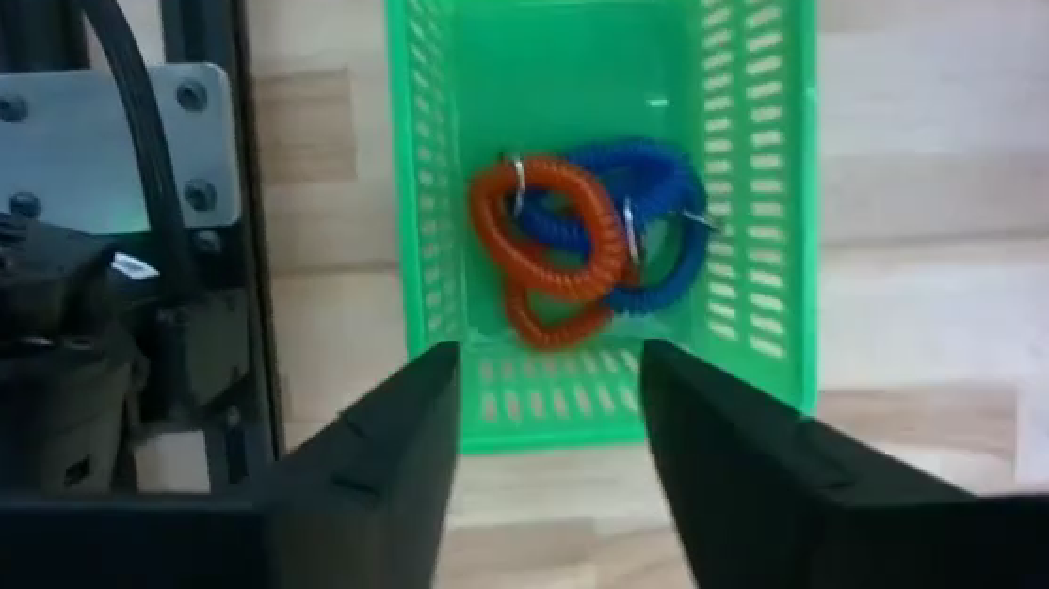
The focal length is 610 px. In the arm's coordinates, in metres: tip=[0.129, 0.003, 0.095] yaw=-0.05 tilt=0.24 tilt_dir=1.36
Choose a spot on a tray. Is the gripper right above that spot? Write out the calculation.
Tray: pixel (428, 288)
Spot straight below the gripper: (520, 284)
Gap right in the image ≈ -0.027 m
Gap up in the image ≈ 0.004 m
Image right, in the arm's axes = (cos(yaw), sin(yaw)) = (cos(-0.05), sin(-0.05)) = (0.999, -0.050)
Image up, in the arm's axes = (-sin(yaw), cos(yaw)) = (0.050, 0.999)
Move = gap right × image right + gap up × image up = -0.027 × (0.999, -0.050) + 0.004 × (0.050, 0.999) = (-0.027, 0.005) m
Goal = tip + move = (0.129, 0.003) + (-0.027, 0.005) = (0.102, 0.008) m
Distance to move = √((-0.027)² + 0.005²) = 0.027 m
Lined up (within 0.02 m)? 0.027 ≥ 0.02, so no
